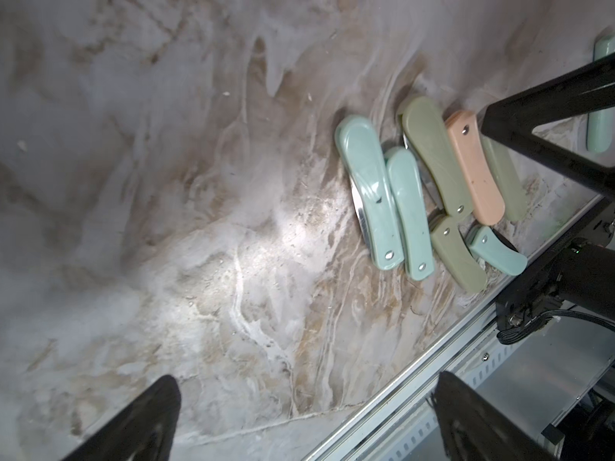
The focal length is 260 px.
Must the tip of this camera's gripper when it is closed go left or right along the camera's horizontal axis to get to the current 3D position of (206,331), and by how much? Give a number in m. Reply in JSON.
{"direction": "left", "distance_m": 0.057}

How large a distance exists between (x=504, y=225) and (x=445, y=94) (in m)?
0.139

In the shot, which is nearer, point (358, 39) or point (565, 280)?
point (358, 39)

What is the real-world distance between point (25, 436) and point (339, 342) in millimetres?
175

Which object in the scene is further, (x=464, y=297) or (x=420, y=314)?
(x=464, y=297)

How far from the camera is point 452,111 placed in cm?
17.2

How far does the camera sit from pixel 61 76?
93 millimetres

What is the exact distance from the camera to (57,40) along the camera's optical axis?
0.090m

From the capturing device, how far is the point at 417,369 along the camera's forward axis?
24.8 cm

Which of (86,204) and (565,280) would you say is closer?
(86,204)

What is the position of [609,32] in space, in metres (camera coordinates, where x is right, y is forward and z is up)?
(0.245, 0.216, 0.150)

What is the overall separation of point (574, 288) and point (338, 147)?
31.9 cm

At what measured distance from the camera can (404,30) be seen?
0.464 ft

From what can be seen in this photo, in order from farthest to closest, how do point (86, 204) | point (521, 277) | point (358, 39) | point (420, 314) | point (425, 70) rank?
1. point (521, 277)
2. point (420, 314)
3. point (425, 70)
4. point (358, 39)
5. point (86, 204)

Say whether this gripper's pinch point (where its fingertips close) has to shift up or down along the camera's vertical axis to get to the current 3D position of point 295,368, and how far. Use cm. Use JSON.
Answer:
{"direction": "down", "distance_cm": 3.8}

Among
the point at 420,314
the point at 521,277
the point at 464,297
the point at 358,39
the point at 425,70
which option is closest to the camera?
the point at 358,39

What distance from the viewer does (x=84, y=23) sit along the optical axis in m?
0.092

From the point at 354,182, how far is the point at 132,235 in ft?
0.371

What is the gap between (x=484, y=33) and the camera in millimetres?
164

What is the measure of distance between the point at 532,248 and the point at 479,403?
10.84 inches

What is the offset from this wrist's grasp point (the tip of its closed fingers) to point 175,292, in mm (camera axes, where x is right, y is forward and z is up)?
(-67, 37, 24)

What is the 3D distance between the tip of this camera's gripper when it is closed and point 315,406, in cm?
13.3

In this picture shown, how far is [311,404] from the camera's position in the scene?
19.9 cm

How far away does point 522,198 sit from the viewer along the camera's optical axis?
0.220 meters

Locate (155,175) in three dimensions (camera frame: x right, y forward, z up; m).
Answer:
(-0.066, 0.113, 0.022)

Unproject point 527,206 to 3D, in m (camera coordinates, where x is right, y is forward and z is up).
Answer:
(0.205, 0.243, 0.021)

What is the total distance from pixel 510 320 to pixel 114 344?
0.351 m
